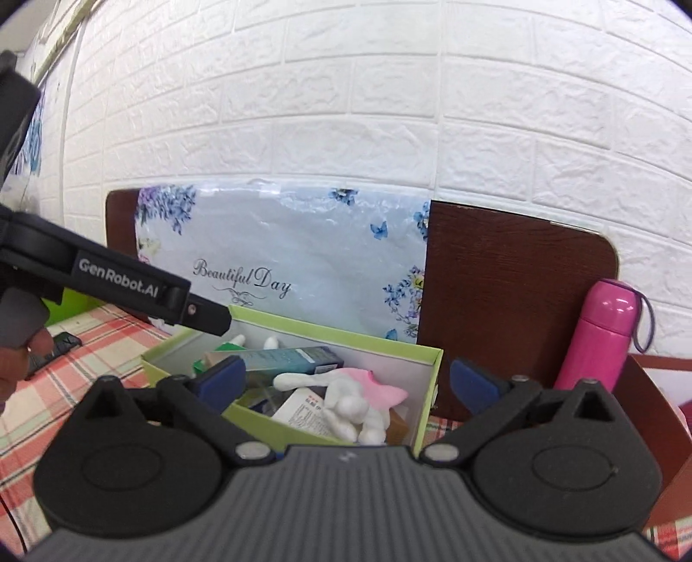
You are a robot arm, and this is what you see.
Relative to the camera, the spot at column 591, row 267 sits at a depth of 10.0 inches.
The spot at column 449, row 228 lies at roughly 11.9 inches from the camera.
Measured from the camera, the spot at column 294, row 400 is 10.6 inches away.
